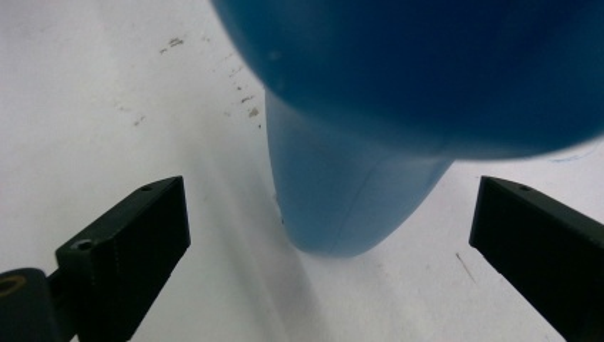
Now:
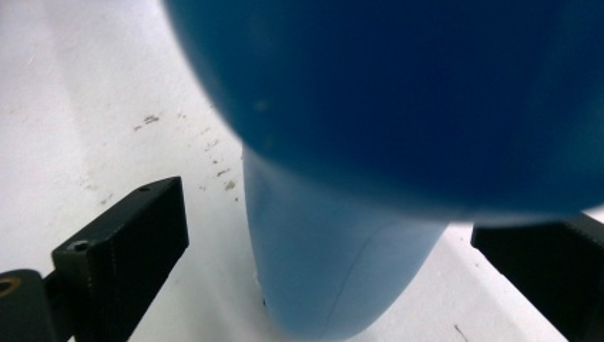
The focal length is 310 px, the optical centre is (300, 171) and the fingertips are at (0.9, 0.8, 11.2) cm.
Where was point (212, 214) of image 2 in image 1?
[237, 139]
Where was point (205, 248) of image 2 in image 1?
[230, 170]
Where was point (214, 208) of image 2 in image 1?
[238, 133]
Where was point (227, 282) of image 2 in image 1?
[249, 202]
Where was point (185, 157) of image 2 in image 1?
[210, 82]
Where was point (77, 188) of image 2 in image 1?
[112, 109]
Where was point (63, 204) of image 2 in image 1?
[100, 124]
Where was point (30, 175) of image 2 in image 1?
[68, 96]
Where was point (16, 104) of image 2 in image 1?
[46, 22]
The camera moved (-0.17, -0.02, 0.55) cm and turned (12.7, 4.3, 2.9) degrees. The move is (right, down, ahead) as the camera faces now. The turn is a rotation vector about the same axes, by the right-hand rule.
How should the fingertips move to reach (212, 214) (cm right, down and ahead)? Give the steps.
Same point in image 1: (237, 139)
Lens distortion: small
With the camera's turn undone = (237, 139) rotated by (-12.7, -4.3, -2.9) degrees = (212, 212)
Disparity in y = 212 - 214 = -2 px, too small to triangulate
Depth by eye ≈ 16.8 cm
Right of the camera = (x - centre x) × depth / focal length = (212 - 300) × 16.8 / 310 = -4.8 cm
Down from the camera = (y - centre y) × depth / focal length = (214 - 171) × 16.8 / 310 = 2.3 cm
From the fingertips = (right, down, depth) - fingertips = (-4.8, 2.3, 16.8) - (0.9, 0.8, 11.2) = (-5.7, 1.5, 5.6) cm
Is that point where the fingertips would close? no
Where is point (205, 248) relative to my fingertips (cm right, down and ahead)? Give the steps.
Same point in image 1: (230, 170)
Lens distortion: small
With the camera's turn undone = (230, 170) rotated by (-12.7, -4.3, -2.9) degrees = (205, 245)
Disparity in y = 245 - 248 = -3 px, too small to triangulate
Depth by eye ≈ 15.9 cm
Right of the camera = (x - centre x) × depth / focal length = (205 - 300) × 15.9 / 310 = -4.9 cm
Down from the camera = (y - centre y) × depth / focal length = (248 - 171) × 15.9 / 310 = 3.9 cm
From the fingertips = (right, down, depth) - fingertips = (-4.9, 3.9, 15.9) - (0.9, 0.8, 11.2) = (-5.8, 3.1, 4.7) cm
Is that point where the fingertips would close? no
